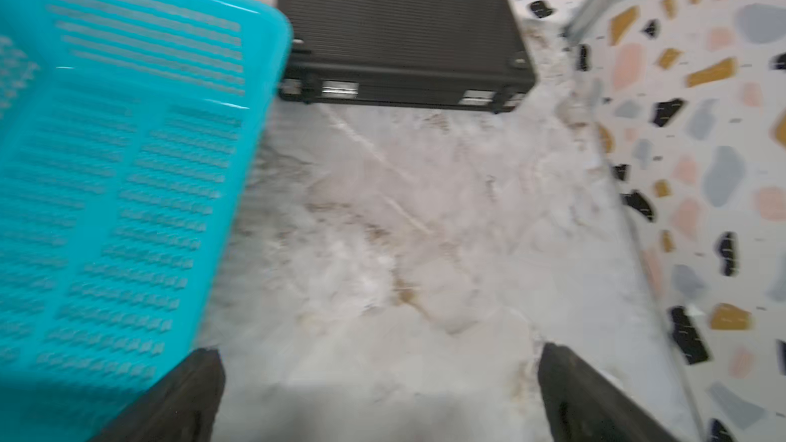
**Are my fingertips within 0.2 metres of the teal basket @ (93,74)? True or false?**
False.

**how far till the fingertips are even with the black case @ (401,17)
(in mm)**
352 millimetres.

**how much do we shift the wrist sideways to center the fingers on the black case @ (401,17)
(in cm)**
Right 1.8 centimetres.

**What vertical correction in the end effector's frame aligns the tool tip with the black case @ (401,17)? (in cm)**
Up 6.2 centimetres.

